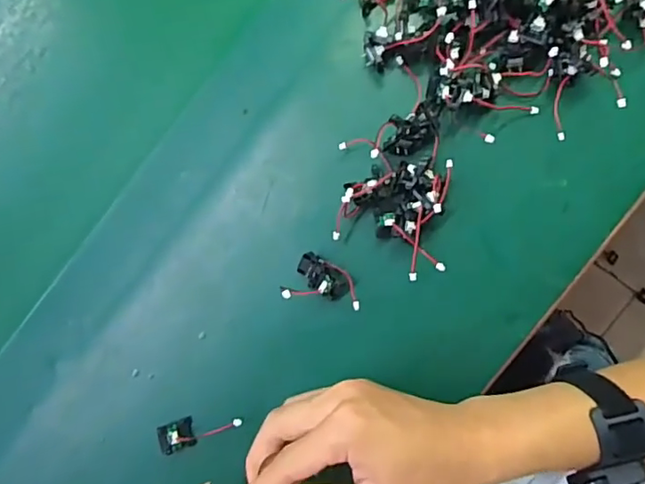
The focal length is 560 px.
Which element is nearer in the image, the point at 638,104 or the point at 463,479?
the point at 463,479

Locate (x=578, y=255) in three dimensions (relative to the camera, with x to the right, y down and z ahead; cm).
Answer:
(17.8, 1.0, 38.2)

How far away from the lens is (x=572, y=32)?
14.36 inches

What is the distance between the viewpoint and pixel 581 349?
538 millimetres

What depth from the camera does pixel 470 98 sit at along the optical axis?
0.374 metres

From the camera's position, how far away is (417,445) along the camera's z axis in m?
0.292

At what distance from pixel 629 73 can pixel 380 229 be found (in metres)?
0.202

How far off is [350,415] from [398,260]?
5.25 inches

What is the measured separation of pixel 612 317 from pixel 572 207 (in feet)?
2.589

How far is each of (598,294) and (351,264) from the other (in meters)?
0.828

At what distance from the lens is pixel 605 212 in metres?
0.379

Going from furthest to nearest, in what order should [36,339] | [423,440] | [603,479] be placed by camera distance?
[36,339]
[603,479]
[423,440]

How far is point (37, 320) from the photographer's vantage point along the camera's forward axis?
1.484 ft

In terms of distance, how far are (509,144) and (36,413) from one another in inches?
16.71

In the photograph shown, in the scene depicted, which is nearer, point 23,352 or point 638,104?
point 638,104

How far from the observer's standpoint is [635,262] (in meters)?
1.046

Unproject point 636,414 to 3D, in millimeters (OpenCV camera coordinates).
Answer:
(180, 98, 314)

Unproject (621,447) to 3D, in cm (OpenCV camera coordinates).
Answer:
(17.0, 11.7, 31.1)

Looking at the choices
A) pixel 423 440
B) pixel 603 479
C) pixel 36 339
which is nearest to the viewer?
pixel 423 440

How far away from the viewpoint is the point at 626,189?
378 millimetres

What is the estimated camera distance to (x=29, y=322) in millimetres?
452

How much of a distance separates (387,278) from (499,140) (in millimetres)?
127

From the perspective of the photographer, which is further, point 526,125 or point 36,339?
point 36,339
